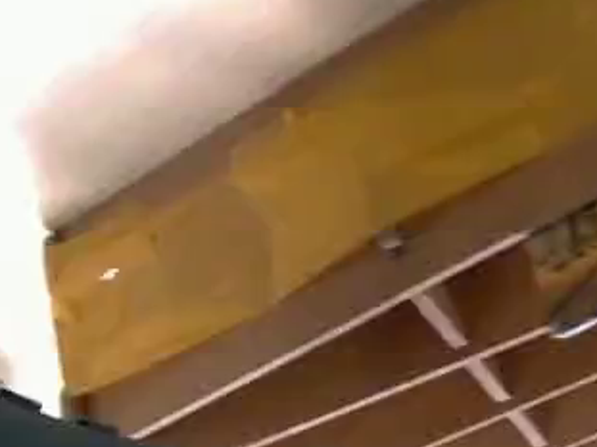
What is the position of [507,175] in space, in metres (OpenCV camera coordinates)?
(0.045, -0.010, 0.177)

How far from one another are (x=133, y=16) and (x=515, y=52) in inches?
3.41

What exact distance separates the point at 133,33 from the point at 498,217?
95 mm

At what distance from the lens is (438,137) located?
18.9 centimetres

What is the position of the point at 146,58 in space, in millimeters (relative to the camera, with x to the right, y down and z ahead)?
(-35, -39, 211)

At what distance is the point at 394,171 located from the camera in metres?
0.19

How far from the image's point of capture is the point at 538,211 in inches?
6.69

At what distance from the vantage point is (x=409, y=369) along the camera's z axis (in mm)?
200

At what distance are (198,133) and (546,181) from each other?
3.87 inches

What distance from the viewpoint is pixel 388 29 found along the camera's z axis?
20.9cm

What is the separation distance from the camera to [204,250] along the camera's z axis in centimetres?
21.7

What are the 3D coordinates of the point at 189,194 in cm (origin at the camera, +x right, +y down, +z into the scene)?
(-2.7, -0.7, 22.6)

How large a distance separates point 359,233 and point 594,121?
0.06 meters

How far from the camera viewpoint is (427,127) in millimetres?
191

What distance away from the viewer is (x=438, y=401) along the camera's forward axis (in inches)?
8.53

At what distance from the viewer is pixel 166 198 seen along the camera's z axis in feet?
0.76

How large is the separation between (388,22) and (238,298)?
7.7cm

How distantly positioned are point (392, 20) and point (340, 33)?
0.043 feet
